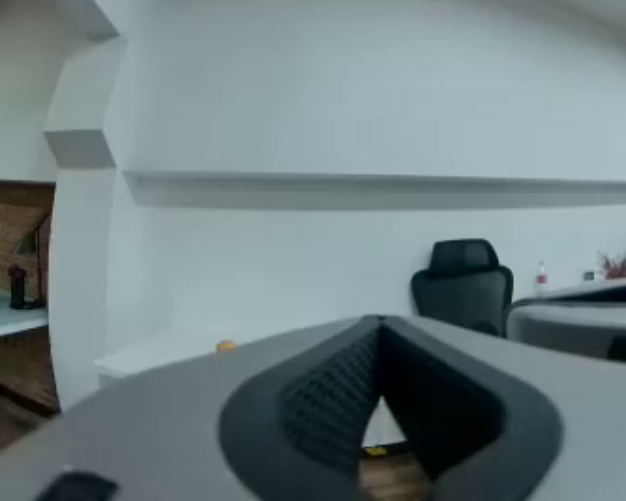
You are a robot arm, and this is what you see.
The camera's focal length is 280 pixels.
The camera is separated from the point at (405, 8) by 1.23 m.
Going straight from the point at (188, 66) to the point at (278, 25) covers 0.53 m.
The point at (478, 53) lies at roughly 1.22 m from the camera.
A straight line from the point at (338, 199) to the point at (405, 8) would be 1.26 m long.
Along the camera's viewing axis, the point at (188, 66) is 1.25 m out.
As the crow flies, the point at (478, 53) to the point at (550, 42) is 0.78 m.
